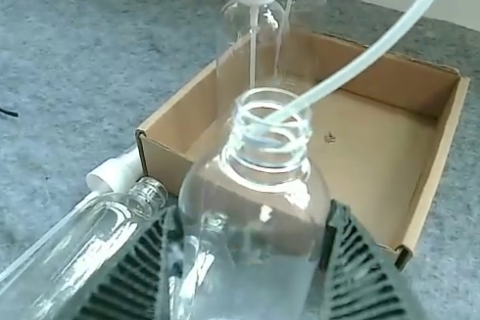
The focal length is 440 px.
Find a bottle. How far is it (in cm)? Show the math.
Position in the image: (253, 199)
Endpoints: (184, 225), (322, 233)
Apparent size = √((322 − 184)² + (233 − 225)²) = 138 px
True size ≈ 3.7 cm
Distance = focal length × true size ÷ apparent size = 440 × 3.7 ÷ 138 = 11.8 cm
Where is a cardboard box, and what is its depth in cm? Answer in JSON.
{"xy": [384, 130], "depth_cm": 31.1}
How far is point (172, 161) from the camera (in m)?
0.237
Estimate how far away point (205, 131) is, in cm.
29.9
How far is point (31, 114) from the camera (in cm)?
30.9
